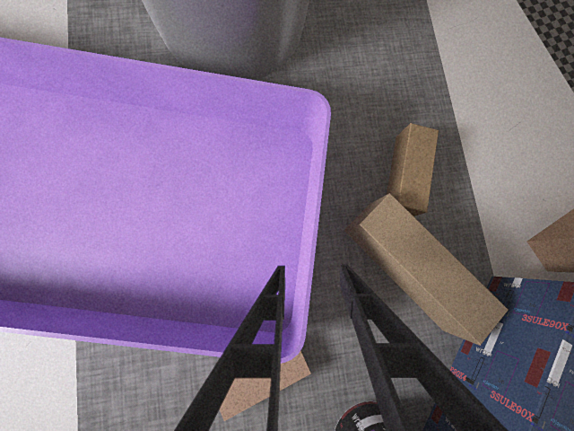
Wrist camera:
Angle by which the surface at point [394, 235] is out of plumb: 90 degrees
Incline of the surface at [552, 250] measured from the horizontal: 90 degrees
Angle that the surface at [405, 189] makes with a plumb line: 88 degrees
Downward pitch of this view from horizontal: 80 degrees
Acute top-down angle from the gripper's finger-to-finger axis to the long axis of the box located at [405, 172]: 76 degrees
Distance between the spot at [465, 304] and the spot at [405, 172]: 5 in
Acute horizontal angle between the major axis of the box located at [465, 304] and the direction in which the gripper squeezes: 46 degrees
